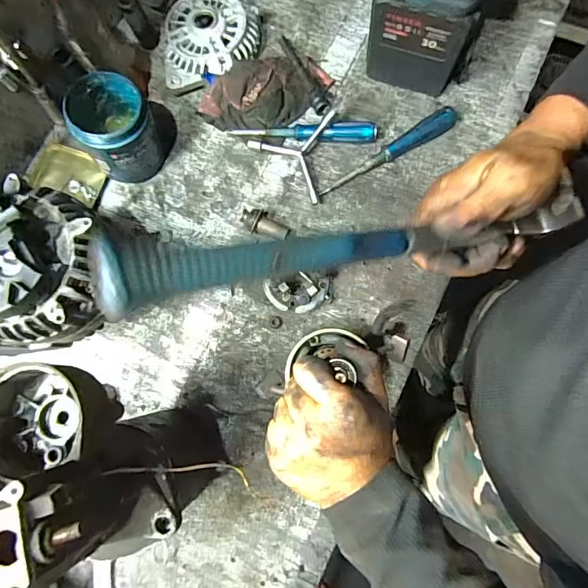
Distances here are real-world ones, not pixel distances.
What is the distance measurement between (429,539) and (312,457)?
0.101m

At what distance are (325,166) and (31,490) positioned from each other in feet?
1.510

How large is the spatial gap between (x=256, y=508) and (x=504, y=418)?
30.1 cm

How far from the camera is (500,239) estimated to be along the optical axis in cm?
30.0

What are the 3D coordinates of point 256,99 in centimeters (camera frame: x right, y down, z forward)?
(-4.8, -25.3, 53.6)

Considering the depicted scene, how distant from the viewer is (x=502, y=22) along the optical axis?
0.570m

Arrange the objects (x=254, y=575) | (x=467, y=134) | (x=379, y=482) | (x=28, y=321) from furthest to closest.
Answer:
1. (x=467, y=134)
2. (x=254, y=575)
3. (x=28, y=321)
4. (x=379, y=482)

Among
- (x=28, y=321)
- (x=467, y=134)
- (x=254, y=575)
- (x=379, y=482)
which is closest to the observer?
(x=379, y=482)

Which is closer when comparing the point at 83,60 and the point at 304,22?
the point at 83,60

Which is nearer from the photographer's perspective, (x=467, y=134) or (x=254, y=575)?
(x=254, y=575)

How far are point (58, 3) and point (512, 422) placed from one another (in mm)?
585

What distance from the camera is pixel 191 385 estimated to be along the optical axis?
0.508 meters

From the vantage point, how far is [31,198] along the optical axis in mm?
392

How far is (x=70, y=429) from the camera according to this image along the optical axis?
332 mm

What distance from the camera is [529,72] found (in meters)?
0.555

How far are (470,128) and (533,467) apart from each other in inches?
16.98

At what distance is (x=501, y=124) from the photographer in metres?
0.544

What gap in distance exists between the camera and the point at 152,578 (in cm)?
47.2

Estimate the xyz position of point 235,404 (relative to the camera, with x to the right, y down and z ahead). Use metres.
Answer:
(-0.071, 0.133, 0.500)

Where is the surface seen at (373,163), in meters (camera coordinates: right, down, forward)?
(0.102, -0.167, 0.526)

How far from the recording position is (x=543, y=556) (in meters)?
0.401

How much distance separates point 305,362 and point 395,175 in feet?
1.105
